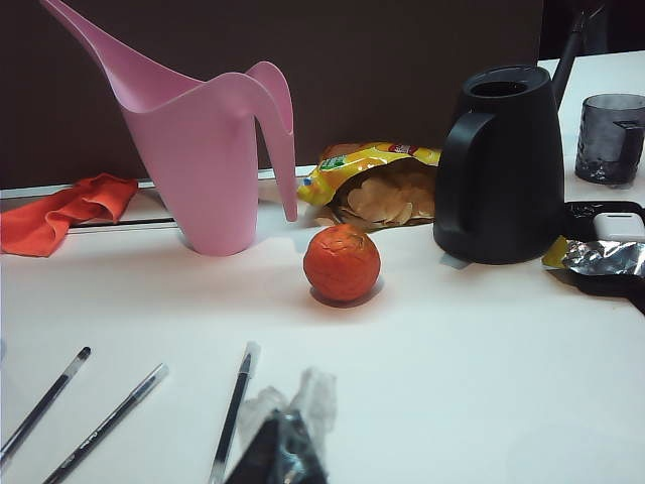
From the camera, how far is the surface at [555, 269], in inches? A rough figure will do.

Approximately 18 in.

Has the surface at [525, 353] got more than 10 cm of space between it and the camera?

Yep.

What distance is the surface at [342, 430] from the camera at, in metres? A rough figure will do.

Approximately 0.33 m.

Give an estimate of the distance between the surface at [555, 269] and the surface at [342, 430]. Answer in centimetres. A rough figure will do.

Approximately 27 cm.

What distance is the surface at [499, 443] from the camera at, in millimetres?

Approximately 304 mm.

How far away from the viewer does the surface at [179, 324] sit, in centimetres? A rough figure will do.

Approximately 45 cm.

